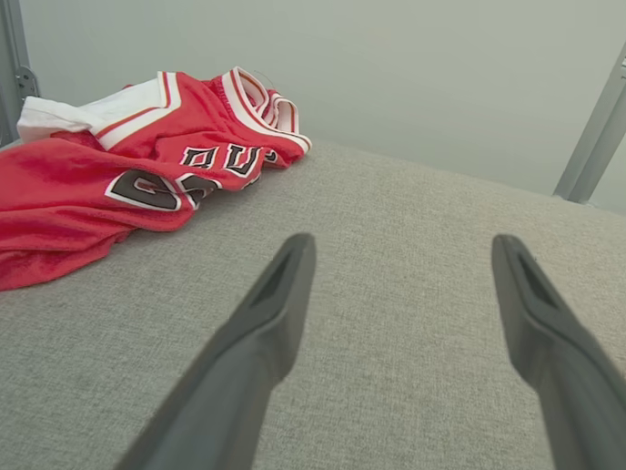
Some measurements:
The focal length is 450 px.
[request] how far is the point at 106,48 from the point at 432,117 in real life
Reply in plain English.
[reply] Around 55.8 centimeters.
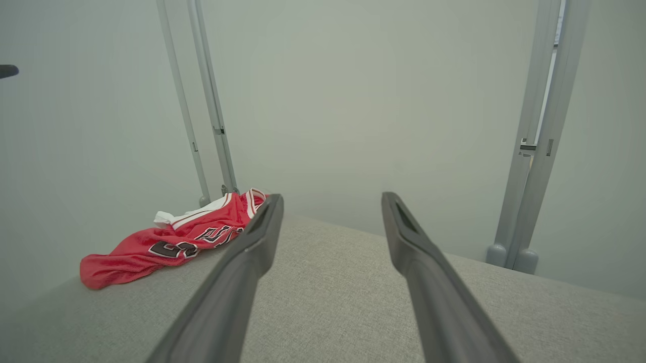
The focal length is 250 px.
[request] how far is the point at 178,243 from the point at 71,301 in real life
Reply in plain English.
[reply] Around 16.3 centimeters.
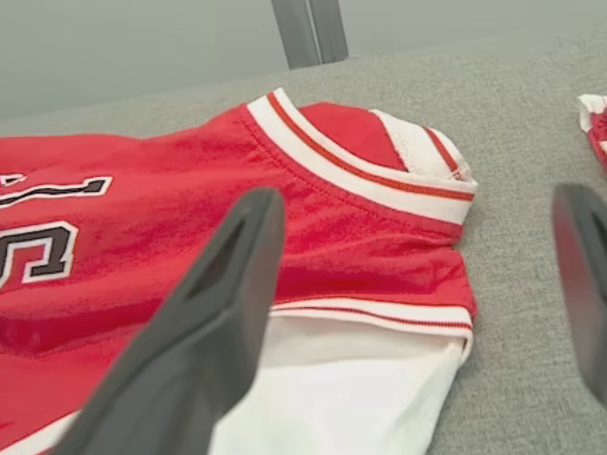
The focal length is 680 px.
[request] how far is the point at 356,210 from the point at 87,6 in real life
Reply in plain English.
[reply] Around 60.7 centimeters.
